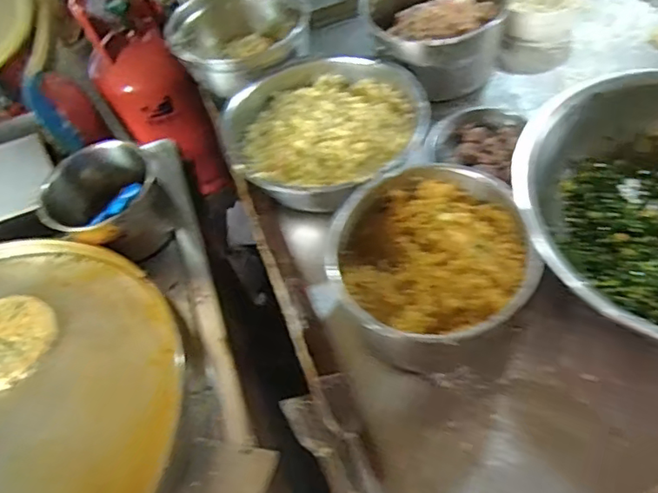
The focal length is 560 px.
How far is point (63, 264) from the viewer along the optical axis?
2.733 ft

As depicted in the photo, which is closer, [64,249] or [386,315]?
[386,315]

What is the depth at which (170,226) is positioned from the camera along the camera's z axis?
2.876ft

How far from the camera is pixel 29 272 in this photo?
2.701 ft

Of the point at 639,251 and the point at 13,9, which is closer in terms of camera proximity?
the point at 639,251

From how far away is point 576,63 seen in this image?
0.830m

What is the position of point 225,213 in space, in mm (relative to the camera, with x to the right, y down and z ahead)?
(-296, -103, 1720)

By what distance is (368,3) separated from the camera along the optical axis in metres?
0.820

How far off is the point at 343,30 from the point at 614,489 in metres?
0.816

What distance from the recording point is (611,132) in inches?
27.22

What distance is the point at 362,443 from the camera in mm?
564

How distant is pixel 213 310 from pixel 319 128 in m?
0.288

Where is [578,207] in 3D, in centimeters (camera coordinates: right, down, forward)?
(31.8, -4.9, 67.7)

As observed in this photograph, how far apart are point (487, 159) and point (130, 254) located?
51.6 centimetres

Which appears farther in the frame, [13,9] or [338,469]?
[13,9]

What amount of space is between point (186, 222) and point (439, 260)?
0.439m

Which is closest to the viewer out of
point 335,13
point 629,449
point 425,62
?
point 629,449

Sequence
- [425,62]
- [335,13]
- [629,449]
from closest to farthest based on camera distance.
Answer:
[629,449], [425,62], [335,13]

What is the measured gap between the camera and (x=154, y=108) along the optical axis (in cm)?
146.2

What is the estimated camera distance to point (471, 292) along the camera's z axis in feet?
1.881

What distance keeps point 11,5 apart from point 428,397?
92.3 cm

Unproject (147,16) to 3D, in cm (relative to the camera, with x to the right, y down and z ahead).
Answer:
(-44.6, -57.9, 143.8)

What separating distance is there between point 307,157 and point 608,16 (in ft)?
1.951
